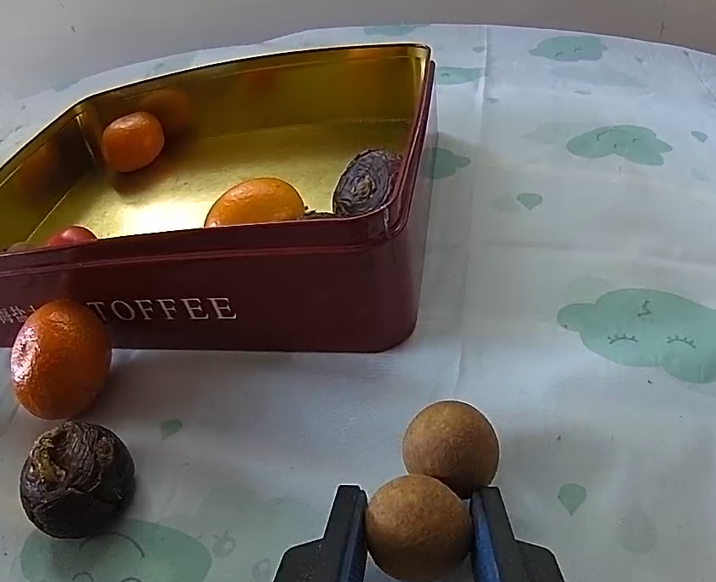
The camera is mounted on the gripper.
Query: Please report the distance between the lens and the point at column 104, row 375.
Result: 167mm from the camera.
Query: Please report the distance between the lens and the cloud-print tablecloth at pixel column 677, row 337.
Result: 157mm from the camera.
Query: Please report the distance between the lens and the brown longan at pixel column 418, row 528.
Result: 98mm from the camera.
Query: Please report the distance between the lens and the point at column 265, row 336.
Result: 173mm from the camera.
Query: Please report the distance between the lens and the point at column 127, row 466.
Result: 141mm from the camera.
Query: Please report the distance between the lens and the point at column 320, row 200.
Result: 246mm from the camera.
